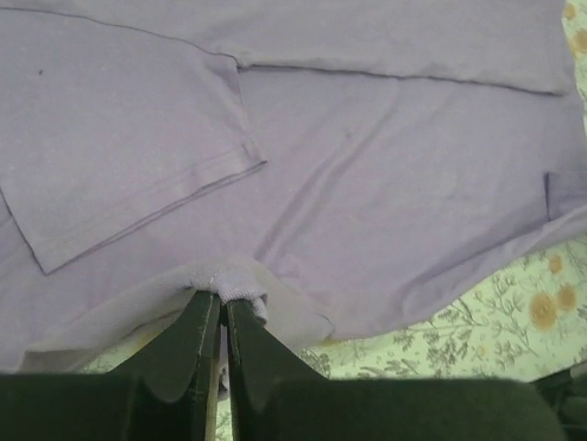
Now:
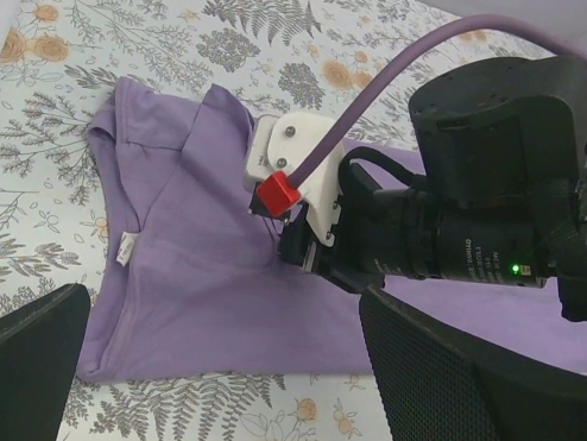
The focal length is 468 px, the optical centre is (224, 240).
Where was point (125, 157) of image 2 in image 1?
out of view
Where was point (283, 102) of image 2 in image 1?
out of view
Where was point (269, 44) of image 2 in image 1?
out of view
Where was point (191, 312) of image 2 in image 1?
[49, 209]
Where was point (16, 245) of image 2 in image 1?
out of view
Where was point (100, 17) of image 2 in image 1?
out of view
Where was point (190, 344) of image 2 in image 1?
[52, 245]
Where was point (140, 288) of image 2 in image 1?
out of view
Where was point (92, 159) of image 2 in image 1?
out of view
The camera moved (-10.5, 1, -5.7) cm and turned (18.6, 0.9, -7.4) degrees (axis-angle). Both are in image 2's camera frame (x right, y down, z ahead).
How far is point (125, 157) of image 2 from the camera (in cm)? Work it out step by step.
Match in image 1: out of view, so can't triangulate
Estimated depth ≈ 38.2 cm
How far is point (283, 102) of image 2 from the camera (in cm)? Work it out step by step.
Match in image 1: out of view, so can't triangulate
Estimated depth ≈ 49.5 cm
